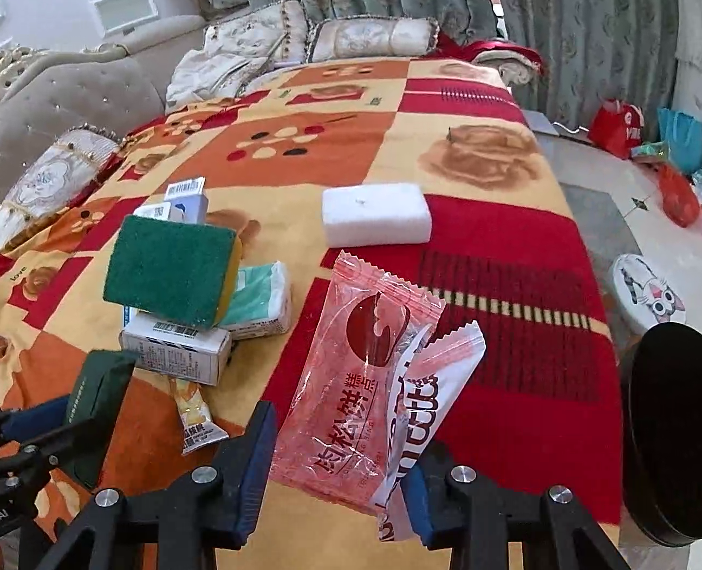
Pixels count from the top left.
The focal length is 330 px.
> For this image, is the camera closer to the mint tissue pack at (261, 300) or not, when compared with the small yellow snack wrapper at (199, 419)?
no
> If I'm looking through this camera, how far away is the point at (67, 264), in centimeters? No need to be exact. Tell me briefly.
Close to 37 cm.
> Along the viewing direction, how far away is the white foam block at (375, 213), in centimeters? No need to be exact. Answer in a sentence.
The camera is 26 cm from the white foam block at (375, 213).
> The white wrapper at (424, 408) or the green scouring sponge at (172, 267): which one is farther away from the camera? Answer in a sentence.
I'd go with the green scouring sponge.
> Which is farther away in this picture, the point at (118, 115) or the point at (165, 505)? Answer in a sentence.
The point at (118, 115) is the farther one.
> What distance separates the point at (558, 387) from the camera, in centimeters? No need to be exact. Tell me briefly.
About 18 cm.
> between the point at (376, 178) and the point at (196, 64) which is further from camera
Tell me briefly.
The point at (196, 64).
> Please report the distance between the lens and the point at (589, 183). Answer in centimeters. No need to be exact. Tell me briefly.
Close to 119 cm.
